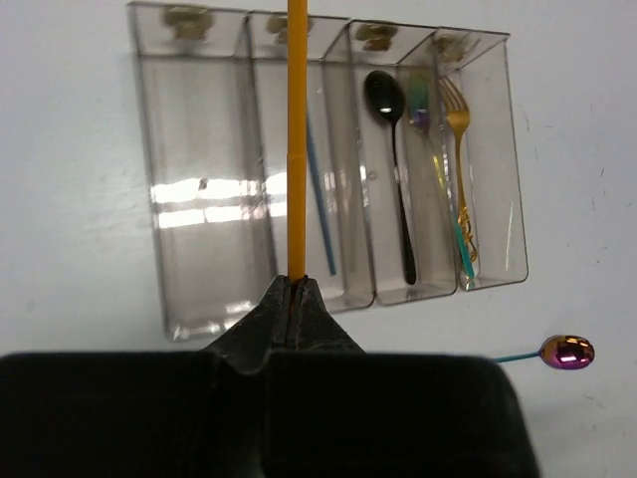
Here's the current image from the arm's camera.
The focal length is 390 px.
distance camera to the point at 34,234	28.9 cm
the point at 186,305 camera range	32.1 cm
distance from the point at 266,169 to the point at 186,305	13.3 cm
